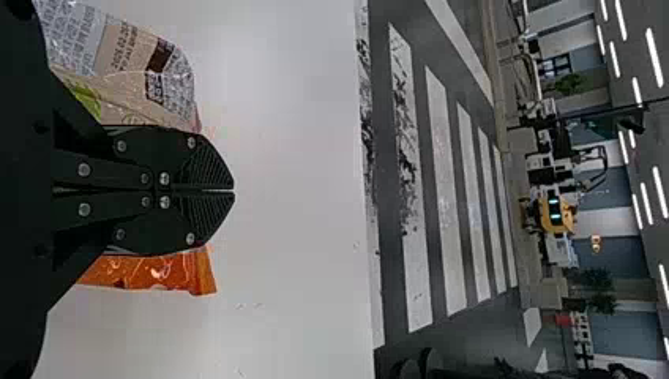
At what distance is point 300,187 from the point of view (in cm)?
37.6

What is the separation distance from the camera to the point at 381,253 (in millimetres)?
2025

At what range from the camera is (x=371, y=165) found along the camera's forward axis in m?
2.08

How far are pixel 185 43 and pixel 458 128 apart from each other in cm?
389.4

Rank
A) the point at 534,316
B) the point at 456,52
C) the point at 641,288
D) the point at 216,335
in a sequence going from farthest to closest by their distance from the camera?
the point at 641,288, the point at 534,316, the point at 456,52, the point at 216,335

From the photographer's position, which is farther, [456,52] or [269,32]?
[456,52]

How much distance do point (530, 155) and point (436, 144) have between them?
6133 millimetres

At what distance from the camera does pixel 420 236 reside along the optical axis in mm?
2548

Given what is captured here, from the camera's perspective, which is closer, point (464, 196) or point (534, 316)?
point (464, 196)

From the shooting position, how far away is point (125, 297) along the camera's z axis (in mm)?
220

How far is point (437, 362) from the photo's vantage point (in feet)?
7.96

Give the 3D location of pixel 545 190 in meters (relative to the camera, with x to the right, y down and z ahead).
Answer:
(4.745, 0.053, 7.875)

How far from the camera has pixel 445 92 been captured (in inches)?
144.28

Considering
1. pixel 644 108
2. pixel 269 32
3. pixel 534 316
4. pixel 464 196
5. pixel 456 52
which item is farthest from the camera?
pixel 534 316

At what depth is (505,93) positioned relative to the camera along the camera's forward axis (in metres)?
6.44

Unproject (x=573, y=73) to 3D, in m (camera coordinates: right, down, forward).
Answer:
(6.943, -3.407, 10.092)

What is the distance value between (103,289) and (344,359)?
274 mm

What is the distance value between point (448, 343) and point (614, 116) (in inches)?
183.06

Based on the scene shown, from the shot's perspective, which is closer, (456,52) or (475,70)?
(456,52)

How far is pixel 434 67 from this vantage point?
3.47m

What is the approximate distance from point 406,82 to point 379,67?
450 mm

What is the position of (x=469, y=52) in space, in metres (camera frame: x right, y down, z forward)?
(1.877, -1.959, 4.944)

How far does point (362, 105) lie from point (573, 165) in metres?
9.10
